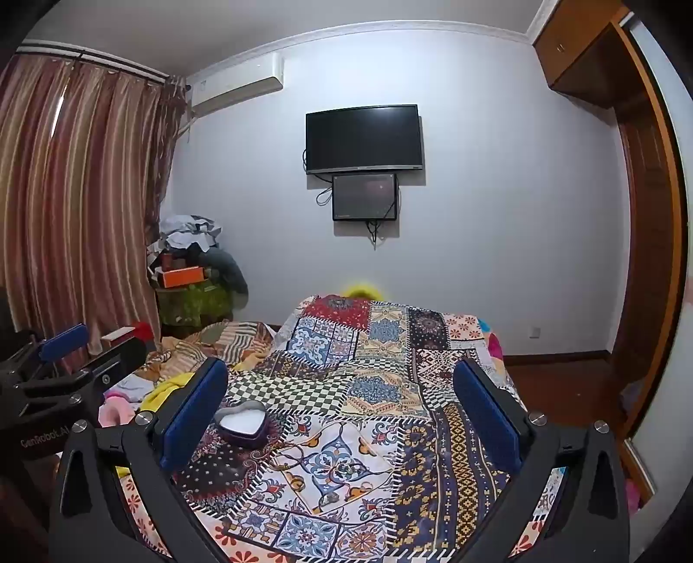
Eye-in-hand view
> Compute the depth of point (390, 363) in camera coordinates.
around 72.3 centimetres
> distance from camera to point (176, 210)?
around 199.3 centimetres
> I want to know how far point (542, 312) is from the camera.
around 144.3 centimetres
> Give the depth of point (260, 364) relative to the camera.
around 77.6 centimetres
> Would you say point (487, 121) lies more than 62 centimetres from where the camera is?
yes
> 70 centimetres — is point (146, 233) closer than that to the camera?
no
